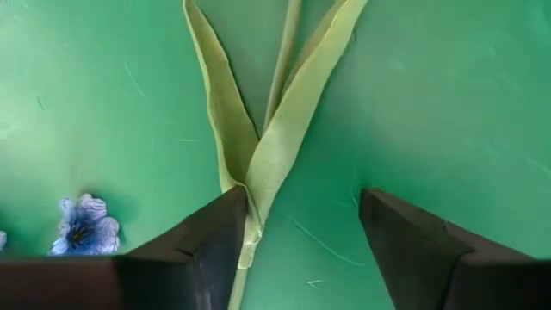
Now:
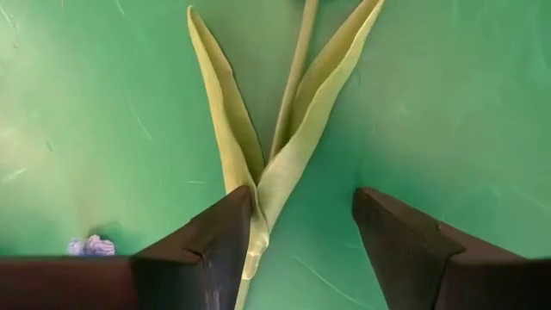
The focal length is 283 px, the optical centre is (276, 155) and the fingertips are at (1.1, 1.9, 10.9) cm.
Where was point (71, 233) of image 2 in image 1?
[63, 192]
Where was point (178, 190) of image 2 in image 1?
[171, 150]
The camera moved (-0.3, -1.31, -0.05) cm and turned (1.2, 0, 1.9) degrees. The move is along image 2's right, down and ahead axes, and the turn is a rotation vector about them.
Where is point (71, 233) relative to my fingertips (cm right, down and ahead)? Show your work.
In image 1: (63, 192)
Lens distortion: small
Corrected for the turn = (63, 192) rotated by (-1.2, 0, -1.9) degrees = (64, 205)
Shift in y = 205 − 233 = -28 px
Pixels from centre = 205 − 155 = 50 px
Depth = (focal length × move down − pixels from centre × move ahead) ÷ shift = (283 × (-1.31) − 50 × (-0.05)) ÷ (-28) = (-370.73 − (-2.5)) ÷ (-28) = -368.23 ÷ (-28) = 13.2 cm
Right of the camera = (x − centre x) × depth ÷ focal length = (71 − 276) × 13.2 ÷ 283 = -9.6 cm
Down from the camera = (y − centre y) × depth ÷ focal length = (233 − 155) × 13.2 ÷ 283 = 3.6 cm
Offset = (right, down, depth) − fingertips = (-9.6, 3.6, 13.2) − (1.1, 1.9, 10.9) = (-10.7, 1.7, 2.3) cm
Between the fingers? no
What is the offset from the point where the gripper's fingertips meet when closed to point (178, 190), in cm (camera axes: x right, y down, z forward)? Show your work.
In image 1: (171, 150)
Lens distortion: small
Corrected for the turn = (171, 150) rotated by (-1.2, 0, -1.9) degrees = (171, 159)
Shift in y = 159 − 190 = -31 px
Pixels from centre = 159 − 155 = 4 px
Depth = (focal length × move down − pixels from centre × move ahead) ÷ shift = (283 × (-1.31) − 4 × (-0.05)) ÷ (-31) = (-370.73 − (-0.2)) ÷ (-31) = -370.53 ÷ (-31) = 12.0 cm
Right of the camera = (x − centre x) × depth ÷ focal length = (178 − 276) × 12.0 ÷ 283 = -4.2 cm
Down from the camera = (y − centre y) × depth ÷ focal length = (190 − 155) × 12.0 ÷ 283 = 1.5 cm
Offset = (right, down, depth) − fingertips = (-4.2, 1.5, 12.0) − (1.1, 1.9, 10.9) = (-5.3, -0.4, 1.1) cm
Between the fingers? no
